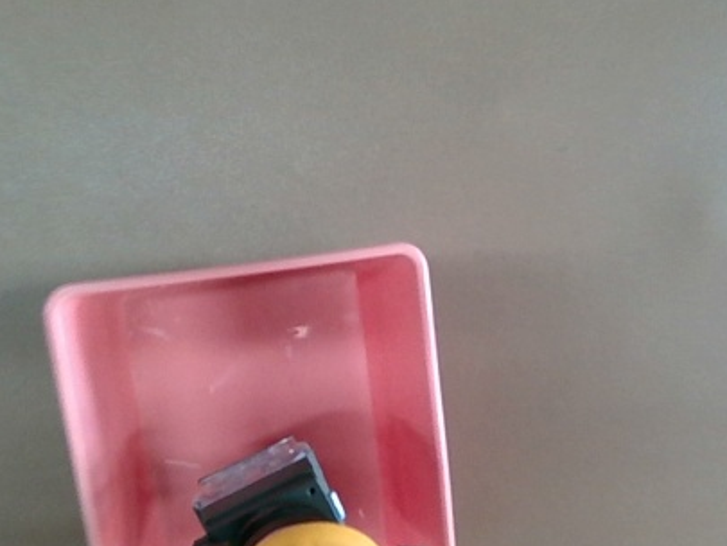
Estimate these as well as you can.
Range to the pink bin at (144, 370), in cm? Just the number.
26.2
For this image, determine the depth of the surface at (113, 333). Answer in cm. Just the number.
24.9
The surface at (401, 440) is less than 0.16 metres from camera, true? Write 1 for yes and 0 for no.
0
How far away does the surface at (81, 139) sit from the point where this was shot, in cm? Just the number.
25.4
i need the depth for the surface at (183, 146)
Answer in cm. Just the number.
26.1
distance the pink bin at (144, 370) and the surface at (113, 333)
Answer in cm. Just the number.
2.1
